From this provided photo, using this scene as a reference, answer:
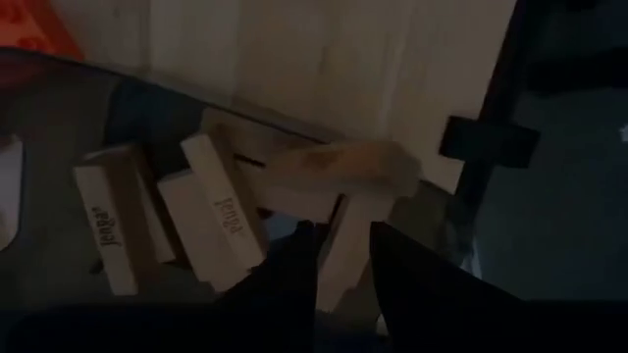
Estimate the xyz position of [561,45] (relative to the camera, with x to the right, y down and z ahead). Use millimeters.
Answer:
(146, -79, 186)

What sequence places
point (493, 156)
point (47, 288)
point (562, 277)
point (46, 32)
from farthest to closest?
1. point (562, 277)
2. point (47, 288)
3. point (493, 156)
4. point (46, 32)

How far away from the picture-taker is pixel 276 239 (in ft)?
0.69

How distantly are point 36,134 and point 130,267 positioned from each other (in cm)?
9.9

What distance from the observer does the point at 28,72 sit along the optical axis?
0.544ft

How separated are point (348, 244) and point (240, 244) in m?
0.06

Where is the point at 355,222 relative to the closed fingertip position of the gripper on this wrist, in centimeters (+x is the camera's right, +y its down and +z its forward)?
(1.2, 0.5, 7.1)

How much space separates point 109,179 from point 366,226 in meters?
0.14

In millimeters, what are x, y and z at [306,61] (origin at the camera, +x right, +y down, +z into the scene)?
(-5, -67, 180)

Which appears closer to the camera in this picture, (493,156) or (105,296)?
(493,156)

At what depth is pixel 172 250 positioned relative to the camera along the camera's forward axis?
0.20 meters

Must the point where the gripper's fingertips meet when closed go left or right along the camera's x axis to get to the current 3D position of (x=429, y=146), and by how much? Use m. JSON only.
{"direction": "right", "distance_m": 0.063}

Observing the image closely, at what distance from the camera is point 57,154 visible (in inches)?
7.44

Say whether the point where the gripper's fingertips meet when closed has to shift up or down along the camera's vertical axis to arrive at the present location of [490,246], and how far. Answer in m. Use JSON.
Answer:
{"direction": "down", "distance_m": 0.031}

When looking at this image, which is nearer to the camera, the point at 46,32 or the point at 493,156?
the point at 46,32

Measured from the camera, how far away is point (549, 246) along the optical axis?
0.779 ft

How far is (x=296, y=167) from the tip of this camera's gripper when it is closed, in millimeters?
48

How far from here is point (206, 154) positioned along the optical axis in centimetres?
14.8

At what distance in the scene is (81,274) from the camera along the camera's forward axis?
22.0 centimetres

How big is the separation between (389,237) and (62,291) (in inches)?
9.90

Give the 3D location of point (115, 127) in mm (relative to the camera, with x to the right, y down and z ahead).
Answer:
(-119, -30, 186)

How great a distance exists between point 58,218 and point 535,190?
32.1 centimetres

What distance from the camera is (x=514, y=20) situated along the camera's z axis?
0.18 metres

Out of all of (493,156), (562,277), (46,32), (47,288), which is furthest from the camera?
(562,277)

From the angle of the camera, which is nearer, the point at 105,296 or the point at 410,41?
the point at 410,41

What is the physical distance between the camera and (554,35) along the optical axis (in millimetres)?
184

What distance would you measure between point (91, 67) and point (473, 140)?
0.23 meters
